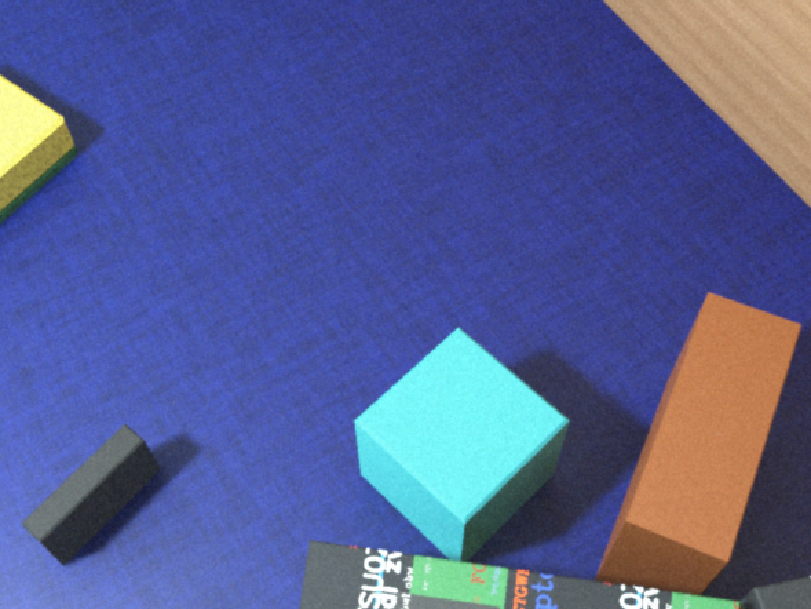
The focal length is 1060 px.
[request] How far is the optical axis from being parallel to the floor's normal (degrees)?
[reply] 31°
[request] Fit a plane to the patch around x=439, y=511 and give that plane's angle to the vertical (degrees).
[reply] 0°
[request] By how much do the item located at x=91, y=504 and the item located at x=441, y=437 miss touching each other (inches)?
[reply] 3.2 inches
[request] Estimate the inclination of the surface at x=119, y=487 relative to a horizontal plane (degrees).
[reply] 90°
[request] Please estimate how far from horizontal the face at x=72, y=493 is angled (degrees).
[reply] 0°
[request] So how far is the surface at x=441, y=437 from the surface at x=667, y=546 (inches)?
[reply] 3.3 inches
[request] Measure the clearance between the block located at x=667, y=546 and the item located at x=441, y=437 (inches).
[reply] 1.1 inches
